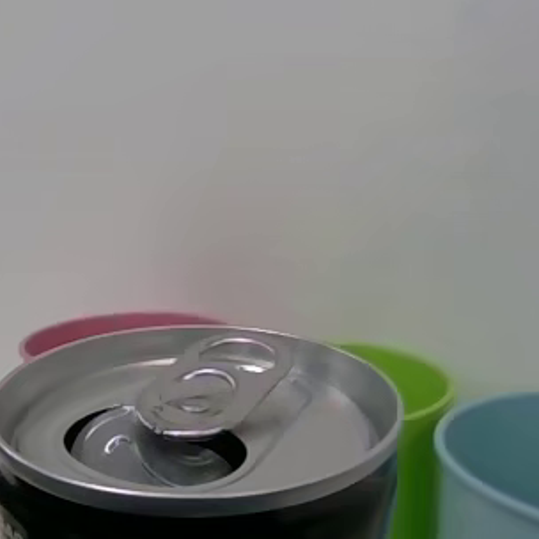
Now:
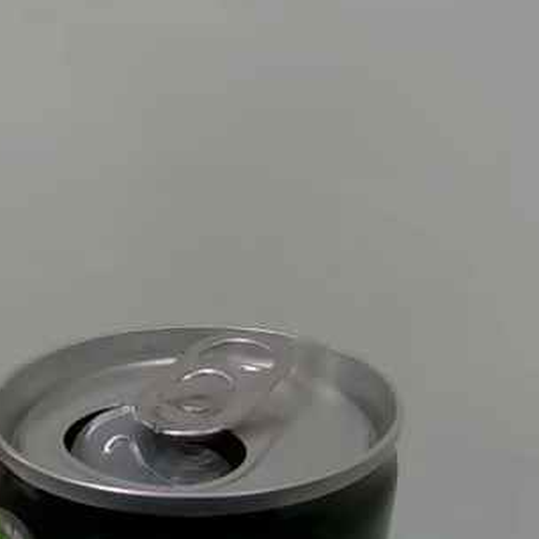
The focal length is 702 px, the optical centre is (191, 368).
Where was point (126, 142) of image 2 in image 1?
[468, 33]
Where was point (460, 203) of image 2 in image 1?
out of view
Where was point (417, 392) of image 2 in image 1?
out of view
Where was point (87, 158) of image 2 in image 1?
[428, 48]
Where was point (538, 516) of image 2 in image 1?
out of view
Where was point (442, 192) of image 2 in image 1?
out of view
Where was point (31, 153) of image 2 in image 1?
[372, 46]
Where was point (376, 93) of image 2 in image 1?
out of view
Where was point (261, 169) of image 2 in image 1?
out of view
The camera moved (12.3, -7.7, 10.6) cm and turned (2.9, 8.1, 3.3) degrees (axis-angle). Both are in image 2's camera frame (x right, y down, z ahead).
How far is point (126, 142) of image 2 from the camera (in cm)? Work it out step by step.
In image 1: (468, 33)
Lens distortion: too large to triangulate
Depth: about 32.7 cm
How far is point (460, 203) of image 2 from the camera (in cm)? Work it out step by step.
In image 1: out of view, so can't triangulate
Depth: about 25.7 cm
